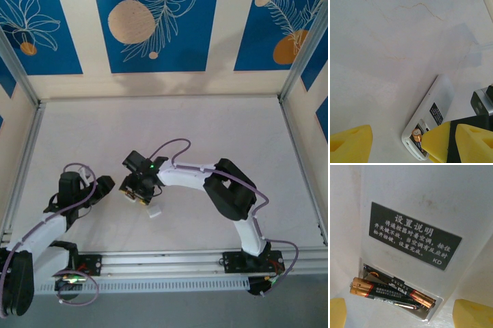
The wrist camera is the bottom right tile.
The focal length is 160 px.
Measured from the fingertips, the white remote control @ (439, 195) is 6.7 cm away.
